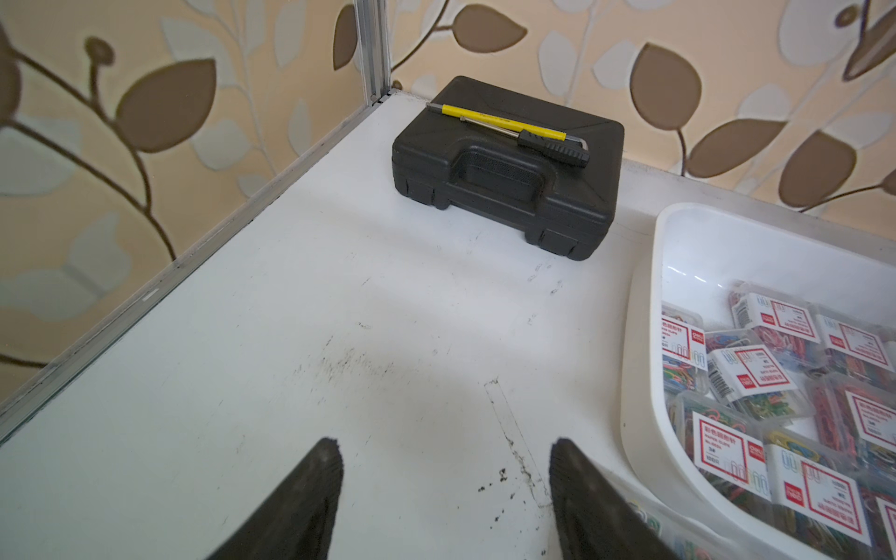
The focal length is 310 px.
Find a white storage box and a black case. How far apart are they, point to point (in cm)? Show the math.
White storage box: pixel (714, 248), depth ≈ 29.6 cm
Black case: pixel (458, 164), depth ≈ 33.0 cm
Difference across the image ≈ 25.6 cm
Depth difference = 33.0 - 29.6 = 3.4 cm
Total distance = √(difference across the image² + depth difference²) = √(25.6² + 3.4²) = 25.8 cm
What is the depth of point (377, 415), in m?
0.231
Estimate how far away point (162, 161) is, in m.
0.301
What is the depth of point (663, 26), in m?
0.375
